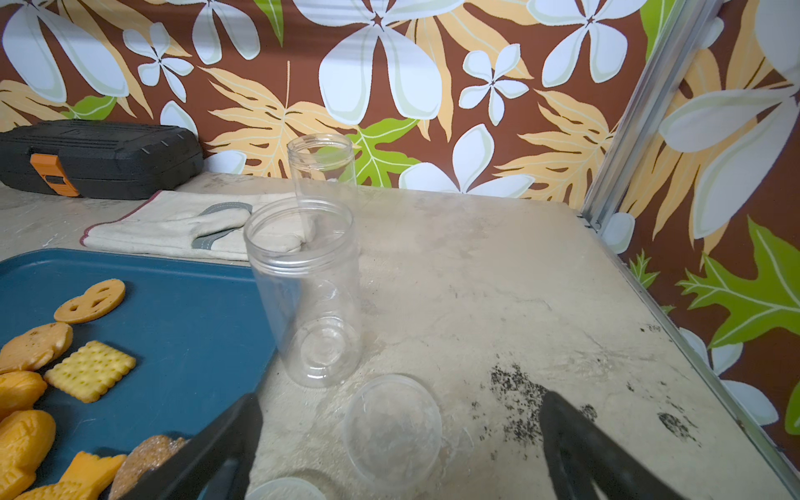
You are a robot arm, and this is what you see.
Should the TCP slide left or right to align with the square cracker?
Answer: Left
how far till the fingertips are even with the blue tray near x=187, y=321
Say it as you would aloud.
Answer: Five inches
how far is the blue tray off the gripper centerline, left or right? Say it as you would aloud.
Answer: Seven inches left
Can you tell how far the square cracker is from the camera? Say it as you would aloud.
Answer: Eight inches
